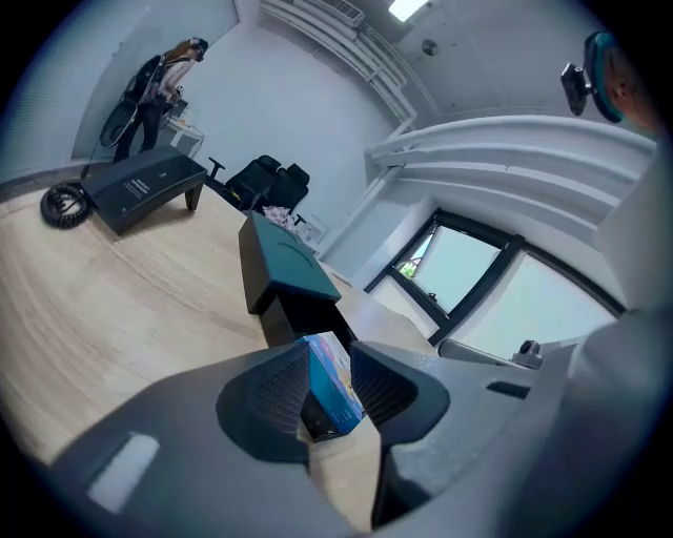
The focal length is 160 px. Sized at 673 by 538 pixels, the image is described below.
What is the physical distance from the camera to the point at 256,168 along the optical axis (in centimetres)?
170.0

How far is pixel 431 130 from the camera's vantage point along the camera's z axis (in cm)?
96.3

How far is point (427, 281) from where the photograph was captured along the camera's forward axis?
1685 millimetres

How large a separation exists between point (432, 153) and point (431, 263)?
3.825ft

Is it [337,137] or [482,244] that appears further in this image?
[337,137]

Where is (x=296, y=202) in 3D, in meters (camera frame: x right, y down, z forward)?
(-0.571, -0.927, 2.167)

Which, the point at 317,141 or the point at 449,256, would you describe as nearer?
the point at 449,256

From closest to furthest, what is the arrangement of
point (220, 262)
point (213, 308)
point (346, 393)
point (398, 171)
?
1. point (346, 393)
2. point (213, 308)
3. point (220, 262)
4. point (398, 171)

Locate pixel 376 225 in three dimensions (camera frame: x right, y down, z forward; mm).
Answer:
(513, -511, 1908)

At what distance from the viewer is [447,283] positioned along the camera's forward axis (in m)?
1.456

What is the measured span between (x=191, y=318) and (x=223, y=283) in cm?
8.4

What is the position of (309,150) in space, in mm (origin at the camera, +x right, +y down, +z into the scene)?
(-368, -1642, 1950)

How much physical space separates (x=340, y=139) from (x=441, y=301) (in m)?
2.510

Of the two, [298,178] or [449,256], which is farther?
[298,178]

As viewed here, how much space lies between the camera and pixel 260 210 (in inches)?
69.49

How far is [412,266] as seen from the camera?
186.6 cm

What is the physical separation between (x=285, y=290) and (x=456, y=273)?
5.724 feet

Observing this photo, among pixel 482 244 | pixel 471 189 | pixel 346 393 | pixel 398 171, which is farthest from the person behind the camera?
pixel 398 171

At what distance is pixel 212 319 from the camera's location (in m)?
0.157

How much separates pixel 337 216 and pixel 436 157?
1664 mm

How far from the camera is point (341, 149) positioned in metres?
2.052

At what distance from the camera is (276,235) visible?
12.76 inches

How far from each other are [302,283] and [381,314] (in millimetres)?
522
